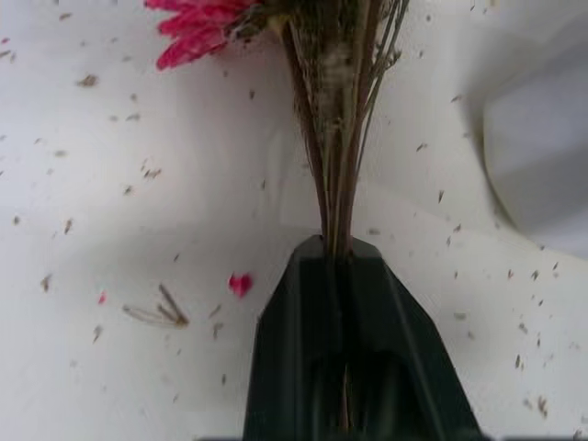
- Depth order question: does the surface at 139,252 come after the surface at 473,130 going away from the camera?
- no
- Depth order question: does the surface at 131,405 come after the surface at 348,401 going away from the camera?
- yes
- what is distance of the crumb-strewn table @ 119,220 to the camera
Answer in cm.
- 10 cm
